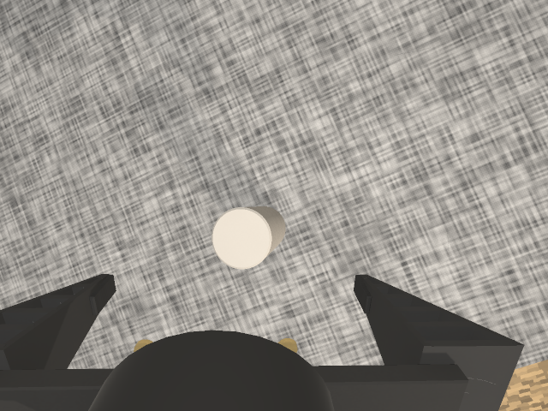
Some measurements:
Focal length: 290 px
1. Which is more close to camera, the cylinder at pixel (x=247, y=235) or the surface at (x=240, y=294)? Answer in a sentence.
The cylinder at pixel (x=247, y=235) is in front.
2. Please tell me the depth of the surface at (x=166, y=5) as seen from the camera. Use millimetres. No need to be exact. Tell me briefly.
Maybe 231 mm.
3. Estimate the camera's range to the surface at (x=457, y=193). Use millimetres. No need to be exact. Tell me briefly.
Roughly 199 mm from the viewpoint.
